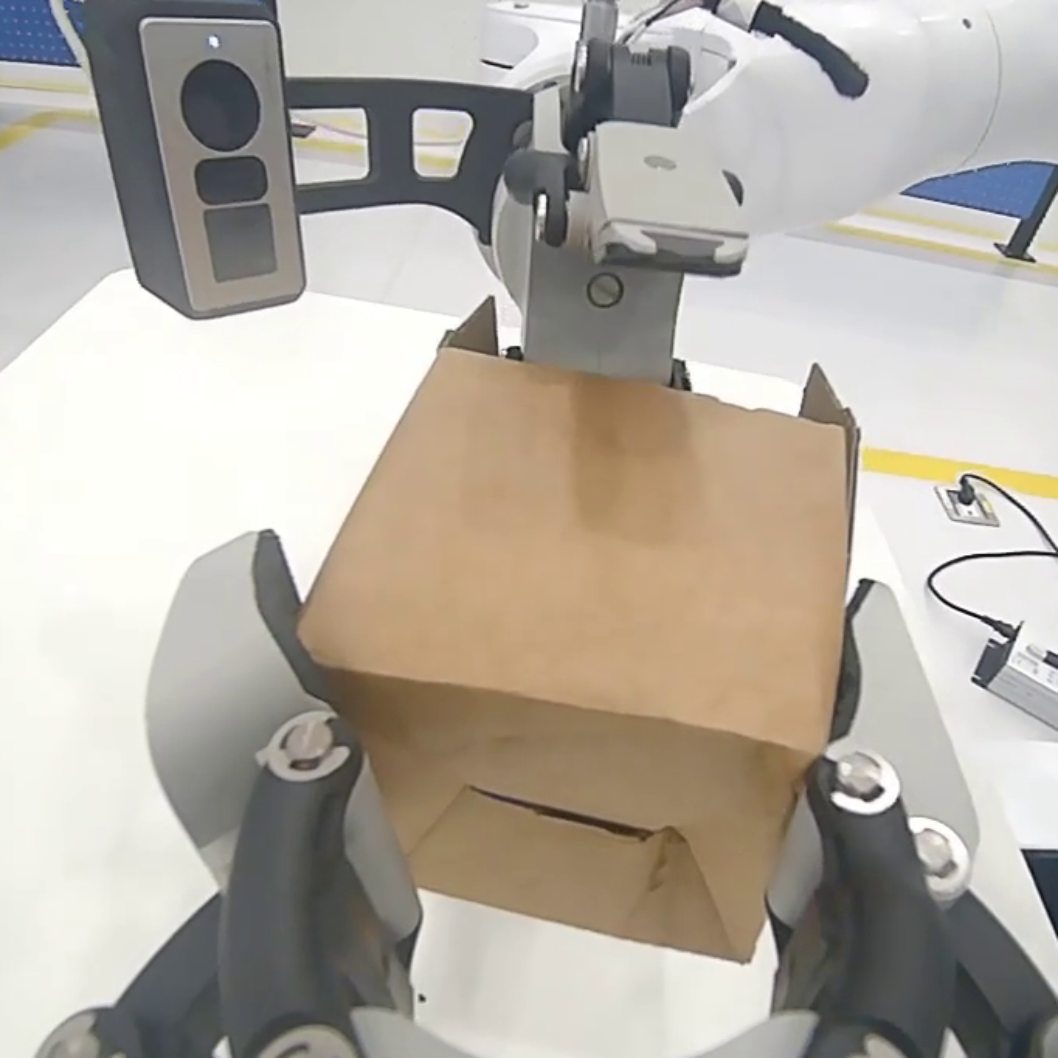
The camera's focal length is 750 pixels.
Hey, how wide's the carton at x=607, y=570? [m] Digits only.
0.077

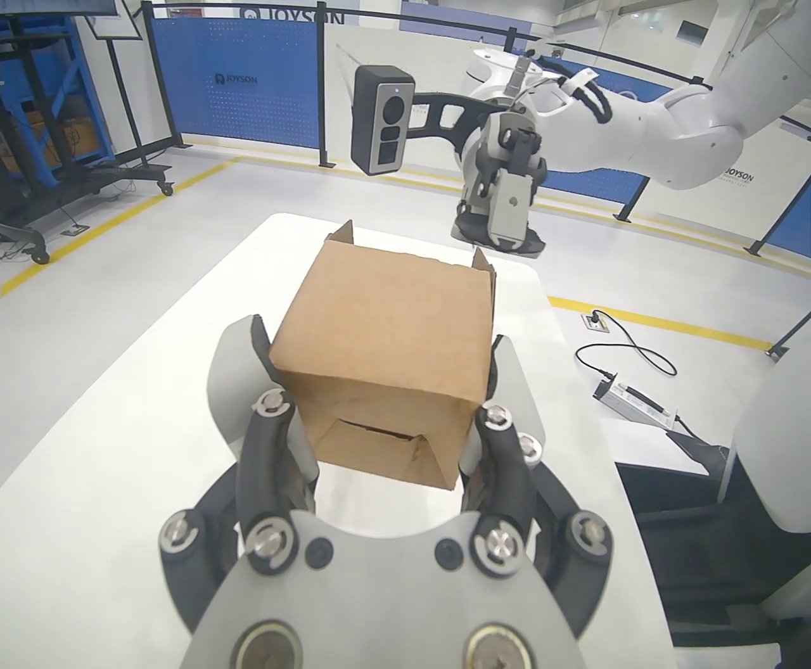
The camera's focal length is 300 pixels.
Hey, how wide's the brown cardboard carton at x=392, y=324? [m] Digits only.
0.076

